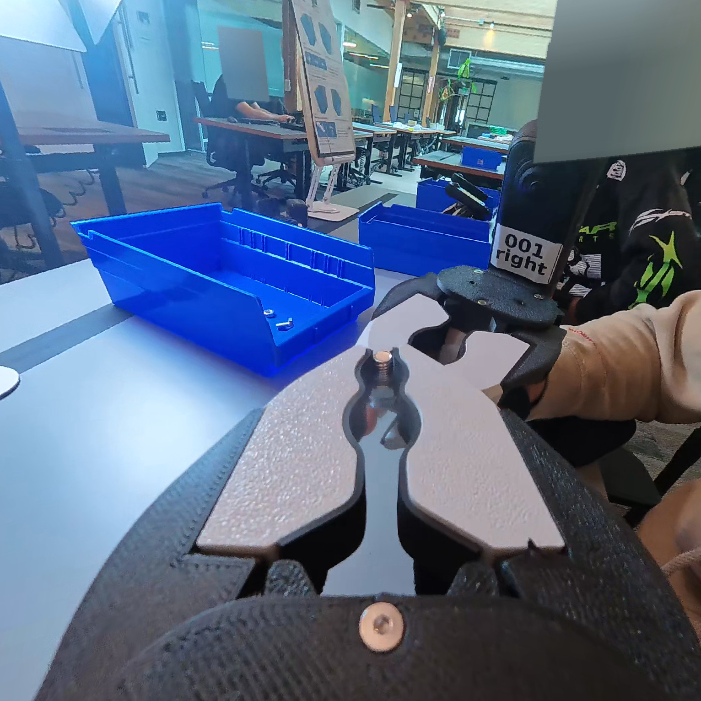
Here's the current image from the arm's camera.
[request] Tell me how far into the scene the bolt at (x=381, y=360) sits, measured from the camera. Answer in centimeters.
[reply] 13.3 centimeters
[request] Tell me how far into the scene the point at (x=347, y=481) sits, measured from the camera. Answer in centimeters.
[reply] 7.5 centimeters
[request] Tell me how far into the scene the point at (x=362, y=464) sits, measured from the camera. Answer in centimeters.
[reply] 7.8 centimeters
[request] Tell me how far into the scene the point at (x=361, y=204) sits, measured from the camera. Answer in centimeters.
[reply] 141.4 centimeters
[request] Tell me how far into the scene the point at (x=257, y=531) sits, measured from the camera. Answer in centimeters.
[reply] 6.6 centimeters
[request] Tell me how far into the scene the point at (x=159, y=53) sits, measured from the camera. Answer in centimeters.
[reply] 522.7 centimeters
